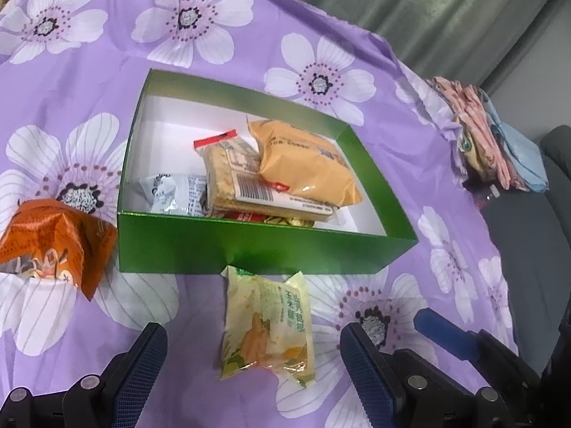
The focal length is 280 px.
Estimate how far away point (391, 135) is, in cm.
51.7
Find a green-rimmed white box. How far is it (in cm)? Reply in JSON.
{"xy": [181, 109], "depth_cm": 27.6}
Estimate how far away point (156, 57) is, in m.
0.401
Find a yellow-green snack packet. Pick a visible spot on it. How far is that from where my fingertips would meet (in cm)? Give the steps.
Where the fingertips would meet: pixel (254, 324), depth ≈ 13.1 cm
Yellow-green snack packet: pixel (268, 323), depth ≈ 17.9 cm
Ahead = object depth − fingertip depth = 17.9 − 13.1 = 4.8 cm
Right of the fingertips ≈ 0.9 cm
Down from the fingertips ≈ 1.2 cm
Total distance = √(ahead² + right² + down²) = √(4.8² + 0.9² + 1.2²) = 5.0 cm
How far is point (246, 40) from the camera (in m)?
0.411
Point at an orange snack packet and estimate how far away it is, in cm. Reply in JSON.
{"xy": [52, 240], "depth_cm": 13.9}
